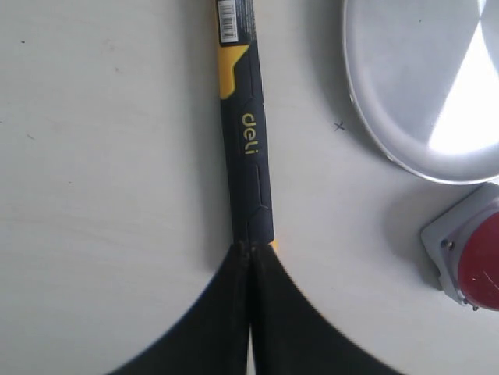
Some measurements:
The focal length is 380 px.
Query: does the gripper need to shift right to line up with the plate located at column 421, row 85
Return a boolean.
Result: true
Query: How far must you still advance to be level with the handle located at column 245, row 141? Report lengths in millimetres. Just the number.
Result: 138
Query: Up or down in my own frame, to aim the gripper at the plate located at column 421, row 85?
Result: up
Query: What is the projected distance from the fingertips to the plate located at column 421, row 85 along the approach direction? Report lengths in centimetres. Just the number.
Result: 20.4
